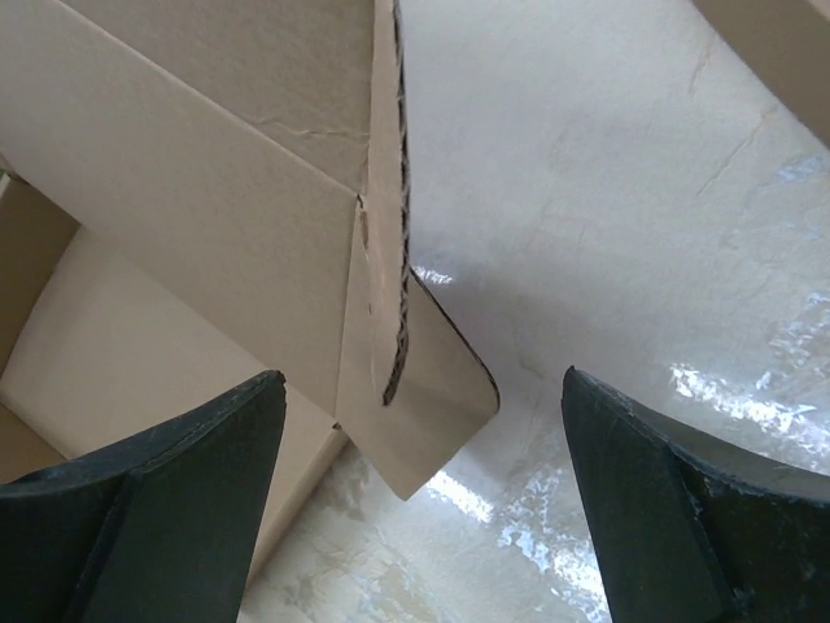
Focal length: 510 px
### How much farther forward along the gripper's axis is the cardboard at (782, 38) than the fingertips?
approx. 15.9 cm

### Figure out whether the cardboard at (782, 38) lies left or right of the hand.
right

